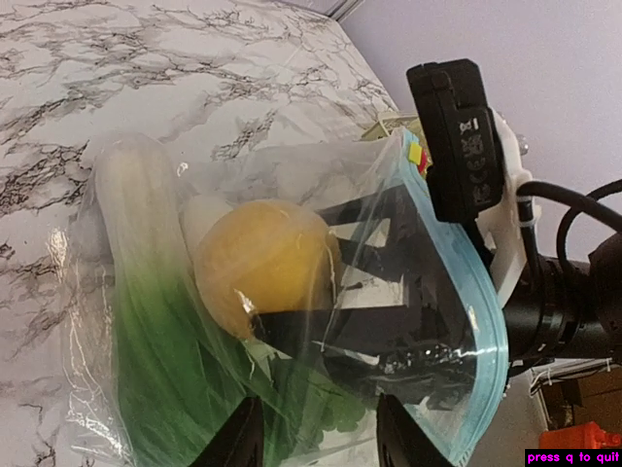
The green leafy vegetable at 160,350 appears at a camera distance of 15.5 centimeters.
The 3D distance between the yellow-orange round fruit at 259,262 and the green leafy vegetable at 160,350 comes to 7.9 centimeters.
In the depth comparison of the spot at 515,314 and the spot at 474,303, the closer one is the spot at 474,303.
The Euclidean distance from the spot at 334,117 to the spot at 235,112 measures 17.6 centimeters.
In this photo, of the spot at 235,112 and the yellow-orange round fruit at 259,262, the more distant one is the spot at 235,112.
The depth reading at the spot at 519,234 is 10.0 centimeters.
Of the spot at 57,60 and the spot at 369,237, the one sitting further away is the spot at 57,60.
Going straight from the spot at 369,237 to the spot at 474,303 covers 6.6 centimeters.
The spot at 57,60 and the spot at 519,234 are 37.6 centimeters apart.
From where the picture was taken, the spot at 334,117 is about 46.3 centimeters away.
